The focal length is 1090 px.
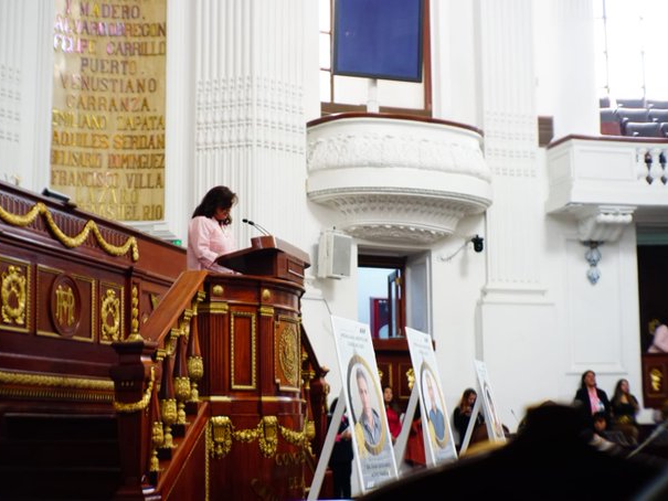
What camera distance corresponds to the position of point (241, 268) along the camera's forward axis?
7.18 metres

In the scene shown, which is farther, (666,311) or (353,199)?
(666,311)

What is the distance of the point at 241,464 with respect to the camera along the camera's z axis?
6.41 metres

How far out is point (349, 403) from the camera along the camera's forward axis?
584 centimetres

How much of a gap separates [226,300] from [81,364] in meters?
1.39

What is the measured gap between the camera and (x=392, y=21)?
13.4 meters

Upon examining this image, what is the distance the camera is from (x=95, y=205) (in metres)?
12.4

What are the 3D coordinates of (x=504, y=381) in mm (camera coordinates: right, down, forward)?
(2128, 1638, 13724)

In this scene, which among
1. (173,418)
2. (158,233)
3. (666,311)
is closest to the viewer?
(173,418)

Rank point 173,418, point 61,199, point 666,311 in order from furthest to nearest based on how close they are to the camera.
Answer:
point 666,311, point 61,199, point 173,418

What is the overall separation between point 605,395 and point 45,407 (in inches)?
326

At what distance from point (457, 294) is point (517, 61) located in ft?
10.4

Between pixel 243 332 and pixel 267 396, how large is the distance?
42 cm

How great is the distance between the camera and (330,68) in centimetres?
1360

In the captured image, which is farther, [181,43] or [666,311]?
[666,311]

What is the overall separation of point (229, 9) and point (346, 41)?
1454mm

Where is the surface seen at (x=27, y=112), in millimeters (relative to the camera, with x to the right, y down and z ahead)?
(-3332, -1504, 11851)

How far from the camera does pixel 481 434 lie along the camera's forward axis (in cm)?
1137

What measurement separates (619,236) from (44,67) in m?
7.66

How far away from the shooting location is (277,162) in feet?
42.4

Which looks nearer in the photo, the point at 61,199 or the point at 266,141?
the point at 61,199

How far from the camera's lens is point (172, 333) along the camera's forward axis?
19.4 ft

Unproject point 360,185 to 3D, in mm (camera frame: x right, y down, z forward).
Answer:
(314, -766, 12980)
